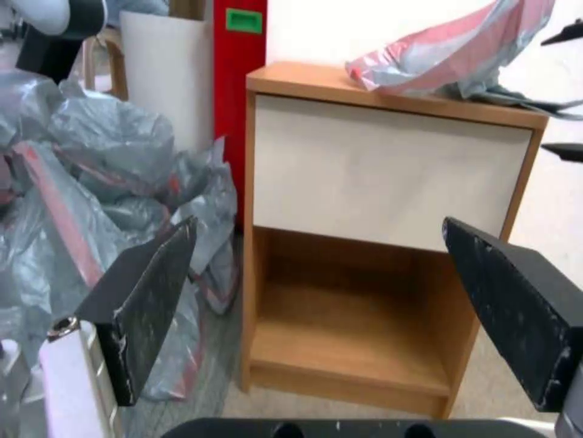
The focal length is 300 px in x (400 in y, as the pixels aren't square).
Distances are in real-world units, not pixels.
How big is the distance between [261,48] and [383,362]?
65.1 centimetres

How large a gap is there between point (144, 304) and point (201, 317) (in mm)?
662

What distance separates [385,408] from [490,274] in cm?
55.3

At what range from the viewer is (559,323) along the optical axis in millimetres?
69

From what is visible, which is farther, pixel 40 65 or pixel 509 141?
pixel 40 65

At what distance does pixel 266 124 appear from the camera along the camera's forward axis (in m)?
0.393

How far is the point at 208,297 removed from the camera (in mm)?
717

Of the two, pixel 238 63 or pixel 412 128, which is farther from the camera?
pixel 238 63

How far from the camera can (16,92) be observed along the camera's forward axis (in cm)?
73.2

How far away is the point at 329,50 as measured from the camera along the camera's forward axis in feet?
2.233

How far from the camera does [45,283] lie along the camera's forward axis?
20.01 inches

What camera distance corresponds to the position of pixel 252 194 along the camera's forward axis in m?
0.431

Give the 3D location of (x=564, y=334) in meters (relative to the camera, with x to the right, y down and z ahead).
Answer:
(0.063, 0.020, 0.068)

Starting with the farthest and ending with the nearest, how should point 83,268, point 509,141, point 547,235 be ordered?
point 547,235 > point 83,268 > point 509,141

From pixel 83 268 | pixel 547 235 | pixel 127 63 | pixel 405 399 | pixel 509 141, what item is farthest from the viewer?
pixel 127 63

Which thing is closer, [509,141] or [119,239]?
[509,141]

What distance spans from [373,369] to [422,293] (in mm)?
211

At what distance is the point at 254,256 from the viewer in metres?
0.492

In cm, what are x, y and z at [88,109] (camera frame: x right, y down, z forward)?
(-48.8, -19.9, 71.0)

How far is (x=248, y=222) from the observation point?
0.447m

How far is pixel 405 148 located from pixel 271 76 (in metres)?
0.193

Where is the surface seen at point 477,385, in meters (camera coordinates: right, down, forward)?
(0.401, 0.269, 0.637)

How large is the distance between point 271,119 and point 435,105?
20.4 cm
